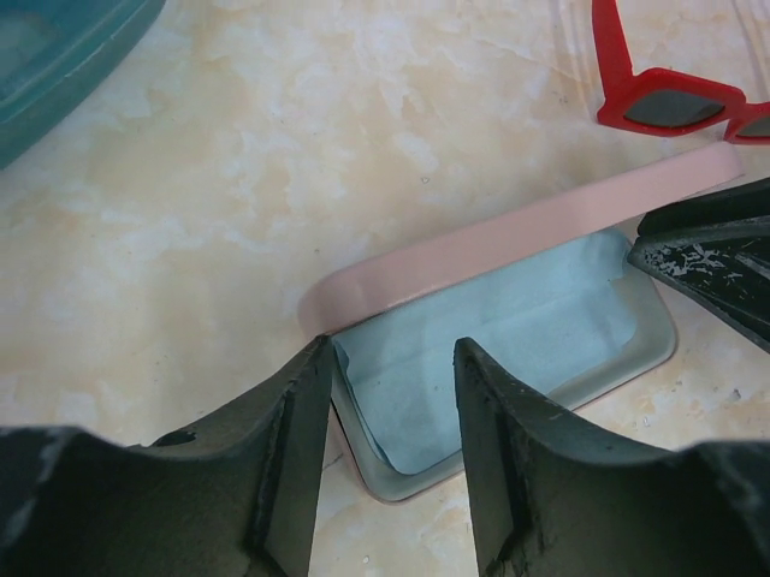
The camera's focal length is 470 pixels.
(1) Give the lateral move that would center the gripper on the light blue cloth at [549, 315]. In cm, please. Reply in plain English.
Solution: Approximately 7.3 centimeters to the right.
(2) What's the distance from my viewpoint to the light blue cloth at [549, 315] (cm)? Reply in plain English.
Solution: It's about 22.1 centimeters away.
